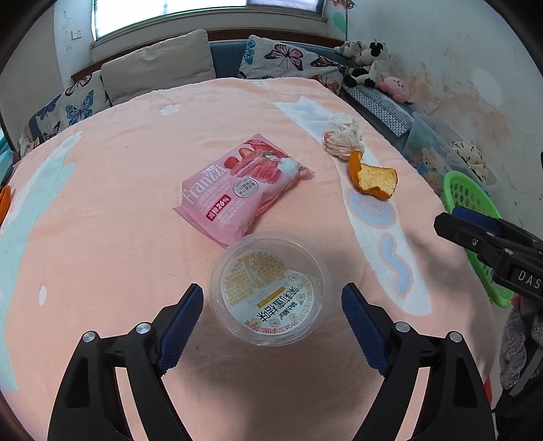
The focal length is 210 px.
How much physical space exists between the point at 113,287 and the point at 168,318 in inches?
3.86

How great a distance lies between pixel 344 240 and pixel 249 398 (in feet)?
0.476

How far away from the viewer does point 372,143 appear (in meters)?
0.275

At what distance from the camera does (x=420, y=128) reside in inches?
23.21

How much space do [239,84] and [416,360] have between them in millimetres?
486

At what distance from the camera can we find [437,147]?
554 millimetres

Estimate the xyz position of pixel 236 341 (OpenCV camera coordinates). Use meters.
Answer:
(-0.023, 0.072, 0.123)

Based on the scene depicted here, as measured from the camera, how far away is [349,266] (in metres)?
0.160

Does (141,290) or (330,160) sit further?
(330,160)

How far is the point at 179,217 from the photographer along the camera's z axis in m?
0.172

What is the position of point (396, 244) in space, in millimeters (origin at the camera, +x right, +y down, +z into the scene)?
(122, 14, 177)

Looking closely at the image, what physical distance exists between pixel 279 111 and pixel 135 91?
3.088 ft

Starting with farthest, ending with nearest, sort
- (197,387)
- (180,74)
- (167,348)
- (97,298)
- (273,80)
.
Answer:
(180,74)
(273,80)
(97,298)
(197,387)
(167,348)

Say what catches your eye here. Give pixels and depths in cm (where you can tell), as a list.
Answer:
- orange peel (373, 178): 20.4 cm
- clear plastic cup (270, 288)
- pink Franzzi snack wrapper (243, 188): 15.6 cm
- crumpled tissue (343, 137): 20.2 cm

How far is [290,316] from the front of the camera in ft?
0.360

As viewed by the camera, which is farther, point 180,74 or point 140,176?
point 180,74

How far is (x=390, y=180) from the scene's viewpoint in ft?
0.664

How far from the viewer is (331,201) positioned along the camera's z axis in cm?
19.7
